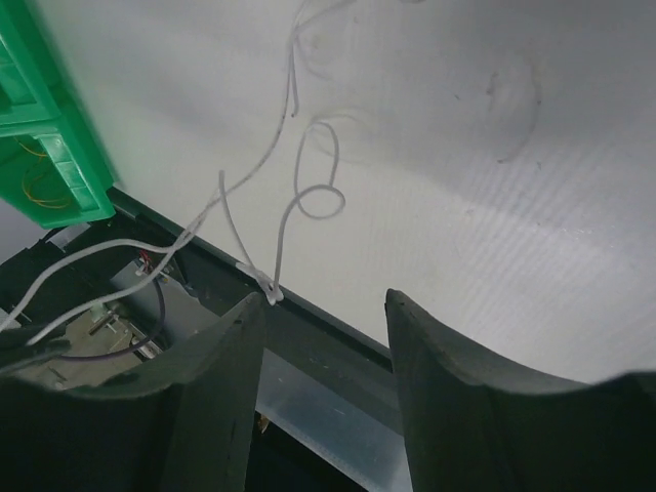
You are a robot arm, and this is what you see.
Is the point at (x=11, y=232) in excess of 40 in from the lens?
no
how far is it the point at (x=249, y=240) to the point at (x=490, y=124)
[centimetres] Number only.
23
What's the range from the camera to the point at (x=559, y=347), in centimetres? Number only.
22
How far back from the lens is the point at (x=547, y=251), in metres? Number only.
0.18
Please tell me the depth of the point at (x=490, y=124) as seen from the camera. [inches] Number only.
6
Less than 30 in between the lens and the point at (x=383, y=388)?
yes
